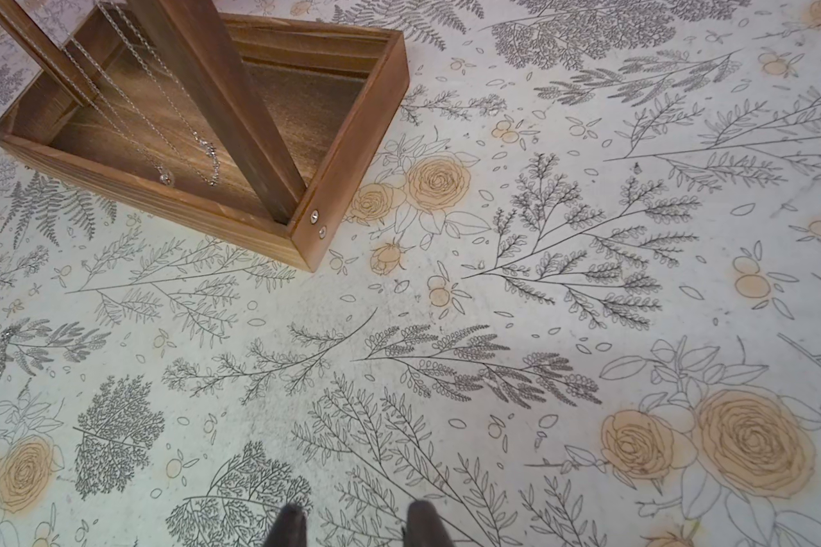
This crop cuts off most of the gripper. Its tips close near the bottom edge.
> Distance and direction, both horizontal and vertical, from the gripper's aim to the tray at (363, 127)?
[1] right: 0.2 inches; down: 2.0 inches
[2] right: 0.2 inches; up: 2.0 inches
[2]
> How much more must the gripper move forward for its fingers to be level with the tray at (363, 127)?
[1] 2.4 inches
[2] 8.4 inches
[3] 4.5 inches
[2]
